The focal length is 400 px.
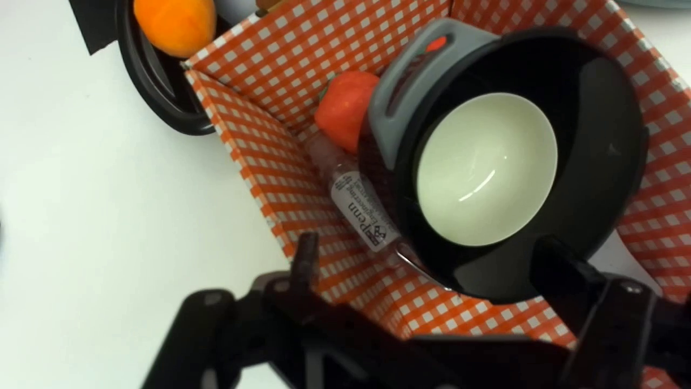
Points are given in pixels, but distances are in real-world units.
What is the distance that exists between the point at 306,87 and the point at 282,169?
6.2cm

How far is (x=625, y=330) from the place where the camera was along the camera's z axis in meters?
0.089

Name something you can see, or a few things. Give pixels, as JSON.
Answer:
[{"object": "clear bottle", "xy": [362, 209]}]

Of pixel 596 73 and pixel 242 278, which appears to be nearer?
pixel 596 73

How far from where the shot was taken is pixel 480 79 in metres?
0.159

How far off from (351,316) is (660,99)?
16.6 cm

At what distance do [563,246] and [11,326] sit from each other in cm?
38.9

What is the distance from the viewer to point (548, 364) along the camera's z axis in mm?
87

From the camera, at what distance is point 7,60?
1.127ft

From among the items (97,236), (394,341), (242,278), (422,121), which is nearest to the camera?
(394,341)

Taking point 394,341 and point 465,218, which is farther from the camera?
point 465,218

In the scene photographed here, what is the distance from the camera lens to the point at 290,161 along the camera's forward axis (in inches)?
9.25

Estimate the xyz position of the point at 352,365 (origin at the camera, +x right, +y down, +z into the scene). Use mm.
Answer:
(1, 35, 82)

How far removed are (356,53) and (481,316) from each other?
181 mm

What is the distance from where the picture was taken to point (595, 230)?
0.176 metres

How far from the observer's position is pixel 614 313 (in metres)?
0.096

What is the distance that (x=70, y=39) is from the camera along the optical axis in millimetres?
335

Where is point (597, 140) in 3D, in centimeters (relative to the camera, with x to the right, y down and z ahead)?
(10.9, -2.4, 17.2)
